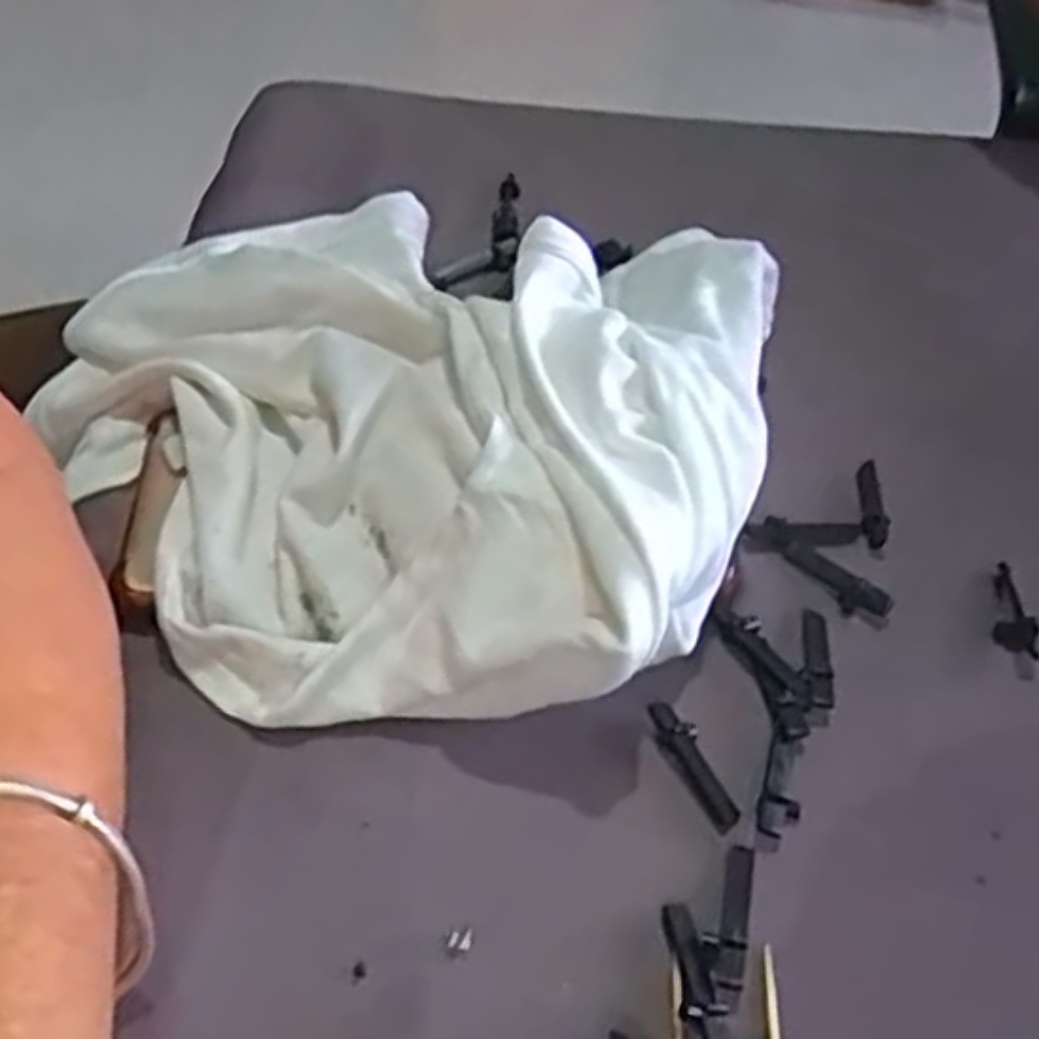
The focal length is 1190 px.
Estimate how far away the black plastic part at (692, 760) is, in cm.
29.1
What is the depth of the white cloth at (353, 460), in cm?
34.5
